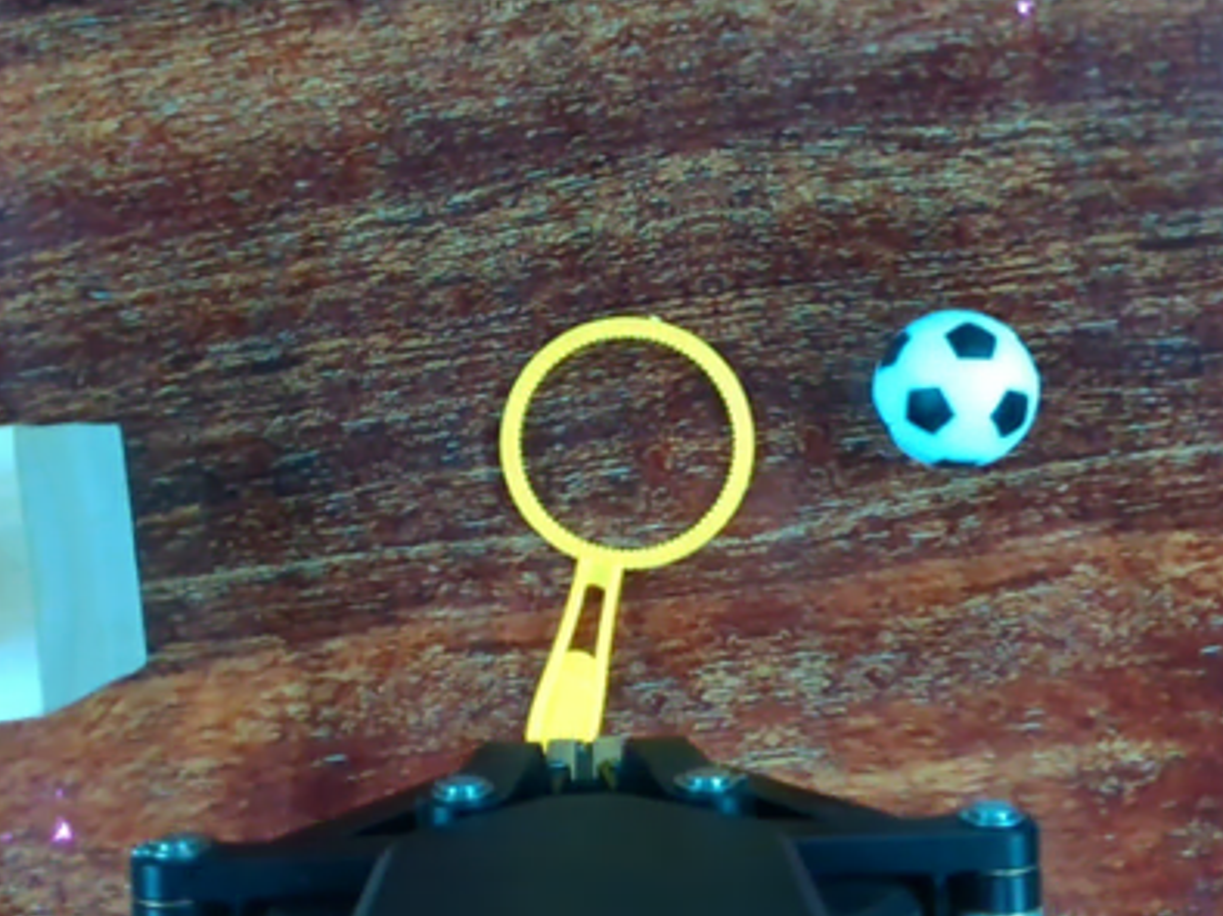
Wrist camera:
**If a caption for this image read 'the black-and-white ball is on the right, the pale wooden block at (20, 489) is on the left', would the caption contain an error?
A) no B) yes**
A

**Which way would a fan aimed from the black-and-white ball at the pale wooden block at (20, 489) push the air, right or left as seen by the camera?
A) left B) right**
A

